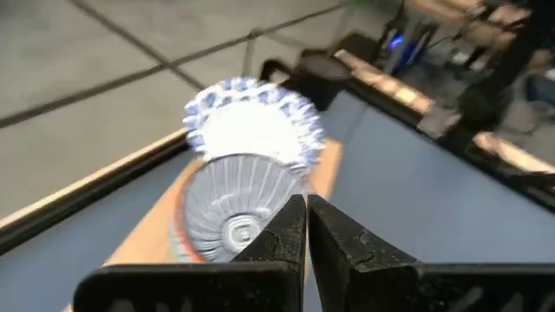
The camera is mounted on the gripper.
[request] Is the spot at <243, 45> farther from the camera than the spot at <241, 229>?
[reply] yes
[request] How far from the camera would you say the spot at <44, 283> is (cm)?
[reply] 29.4 centimetres
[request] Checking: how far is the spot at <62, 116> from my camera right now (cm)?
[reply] 154.1 centimetres
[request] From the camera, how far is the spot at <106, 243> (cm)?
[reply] 33.6 centimetres
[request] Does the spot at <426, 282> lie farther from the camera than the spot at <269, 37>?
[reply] no
